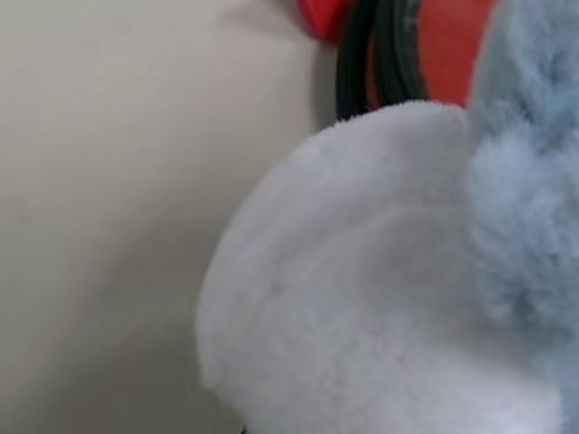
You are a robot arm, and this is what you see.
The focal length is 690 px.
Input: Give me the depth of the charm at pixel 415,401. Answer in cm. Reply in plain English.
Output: Measured from the camera, the charm at pixel 415,401 is 5.5 cm away.
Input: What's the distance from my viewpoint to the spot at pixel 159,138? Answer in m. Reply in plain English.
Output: Along the camera's viewing axis, the spot at pixel 159,138 is 0.151 m out.
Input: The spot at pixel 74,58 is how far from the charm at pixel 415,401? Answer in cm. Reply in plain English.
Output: The vector from the charm at pixel 415,401 to the spot at pixel 74,58 has a length of 13.2 cm.
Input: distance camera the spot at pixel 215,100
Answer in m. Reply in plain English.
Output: The spot at pixel 215,100 appears at a camera distance of 0.160 m.
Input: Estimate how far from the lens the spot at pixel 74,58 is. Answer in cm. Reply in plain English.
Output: Seen from the camera, the spot at pixel 74,58 lies at a depth of 16.1 cm.
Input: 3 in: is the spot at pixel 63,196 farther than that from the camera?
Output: Yes
